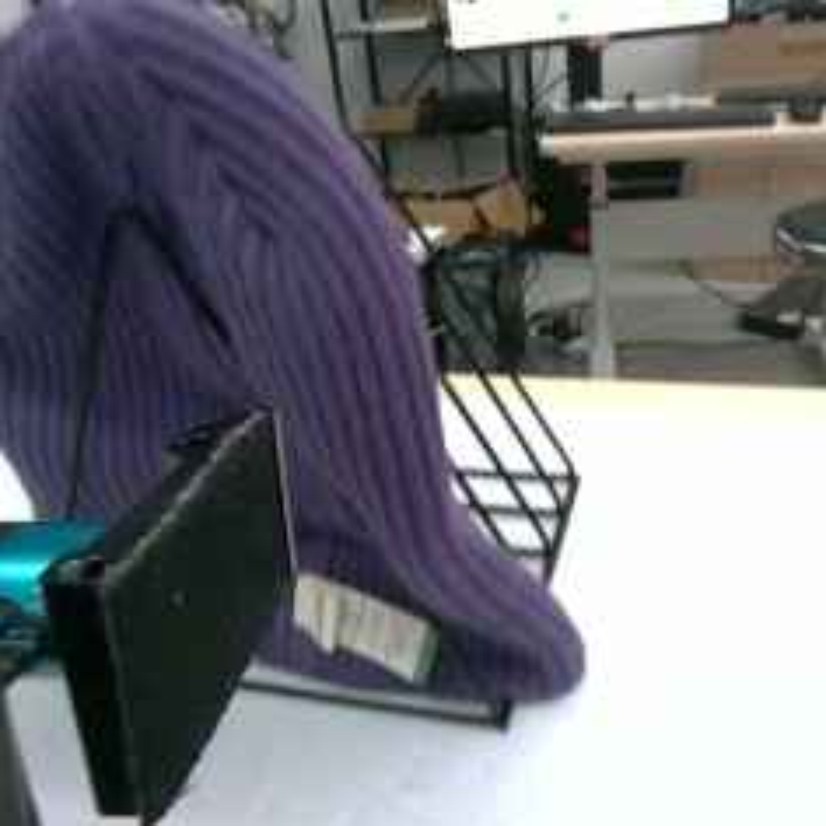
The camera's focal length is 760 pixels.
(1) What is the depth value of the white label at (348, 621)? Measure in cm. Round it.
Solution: 28 centimetres.
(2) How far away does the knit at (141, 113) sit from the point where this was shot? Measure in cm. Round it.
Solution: 18 centimetres.
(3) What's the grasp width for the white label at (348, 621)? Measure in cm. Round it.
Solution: 2 centimetres.
